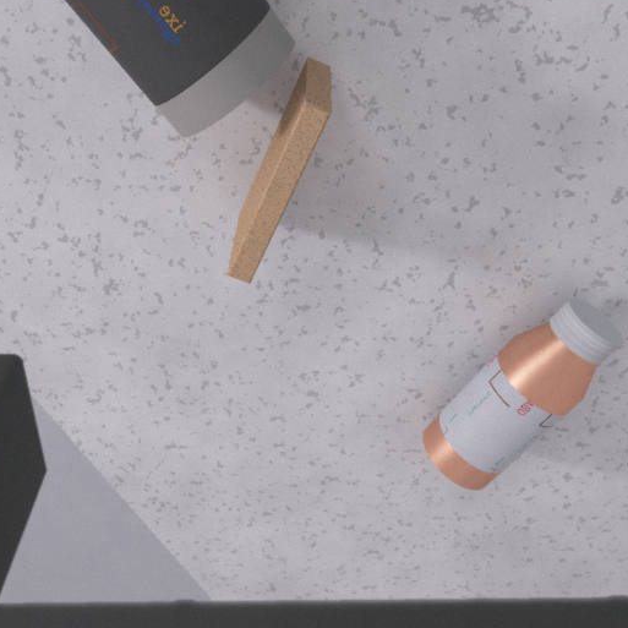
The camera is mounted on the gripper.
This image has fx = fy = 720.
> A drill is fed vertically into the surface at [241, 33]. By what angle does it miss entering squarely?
43°
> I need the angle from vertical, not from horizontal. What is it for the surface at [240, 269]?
89°
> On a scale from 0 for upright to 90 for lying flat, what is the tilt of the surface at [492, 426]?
58°
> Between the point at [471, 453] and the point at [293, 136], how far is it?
191 mm
